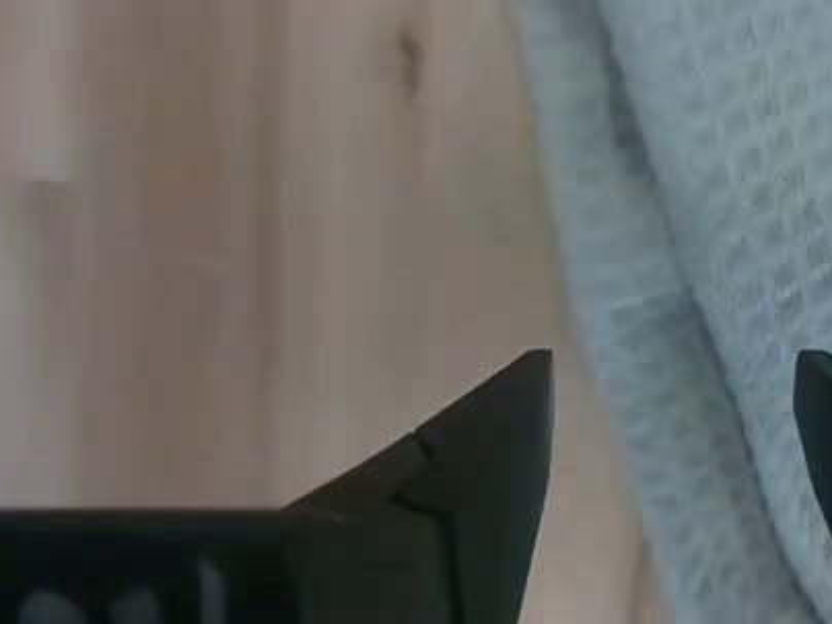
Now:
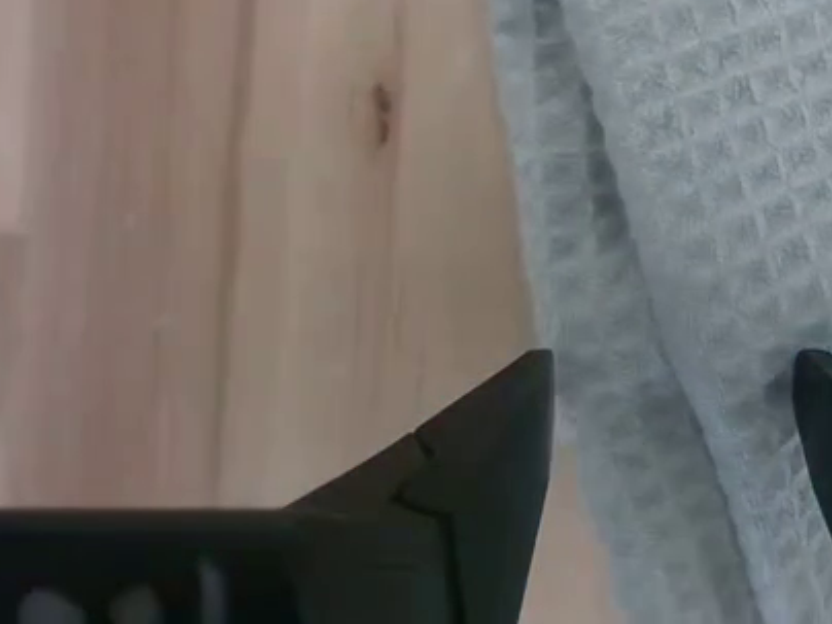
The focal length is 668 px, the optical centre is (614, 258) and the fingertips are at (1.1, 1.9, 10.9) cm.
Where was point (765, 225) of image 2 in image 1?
[768, 154]
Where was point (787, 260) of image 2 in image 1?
[790, 191]
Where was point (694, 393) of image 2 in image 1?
[713, 322]
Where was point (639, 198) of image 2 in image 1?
[654, 137]
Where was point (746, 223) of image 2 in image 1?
[753, 154]
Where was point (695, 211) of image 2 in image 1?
[710, 144]
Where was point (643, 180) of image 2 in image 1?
[657, 120]
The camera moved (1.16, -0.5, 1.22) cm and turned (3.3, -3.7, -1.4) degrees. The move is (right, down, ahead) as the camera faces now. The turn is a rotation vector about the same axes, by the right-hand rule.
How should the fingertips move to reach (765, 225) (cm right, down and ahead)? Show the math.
Match in image 1: (768, 154)
Lens distortion: small
Without the rotation = (768, 154) rotated by (-3.3, 3.7, 1.4) degrees = (815, 196)
Parallax in x = 815 - 765 = 50 px
Pixels from centre = 815 - 614 = 201 px
Depth = (focal length * move right - pixels from centre * move ahead) / parallax = (668 * 1.16 - 201 * 1.22) / 50 = (774.88 - 245.22) / 50 = 529.66 / 50 = 10.6 cm
Right of the camera = (x - centre x) * depth / focal length = (765 - 614) * 10.6 / 668 = 2.4 cm
Down from the camera = (y - centre y) * depth / focal length = (225 - 258) * 10.6 / 668 = -0.5 cm
Offset = (right, down, depth) - fingertips = (2.4, -0.5, 10.6) - (1.1, 1.9, 10.9) = (1.3, -2.4, -0.3) cm
Between the fingers? no
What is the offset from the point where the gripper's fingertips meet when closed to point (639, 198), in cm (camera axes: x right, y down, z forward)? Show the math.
Match in image 1: (654, 137)
Lens distortion: small
Without the rotation = (654, 137) rotated by (-3.3, 3.7, 1.4) degrees = (699, 177)
Parallax in x = 699 - 639 = 60 px
Pixels from centre = 699 - 614 = 85 px
Depth = (focal length * move right - pixels from centre * move ahead) / parallax = (668 * 1.16 - 85 * 1.22) / 60 = (774.88 - 103.7) / 60 = 671.18 / 60 = 11.2 cm
Right of the camera = (x - centre x) * depth / focal length = (639 - 614) * 11.2 / 668 = 0.4 cm
Down from the camera = (y - centre y) * depth / focal length = (198 - 258) * 11.2 / 668 = -1.0 cm
Offset = (right, down, depth) - fingertips = (0.4, -1.0, 11.2) - (1.1, 1.9, 10.9) = (-0.7, -2.9, 0.3) cm
Between the fingers? no
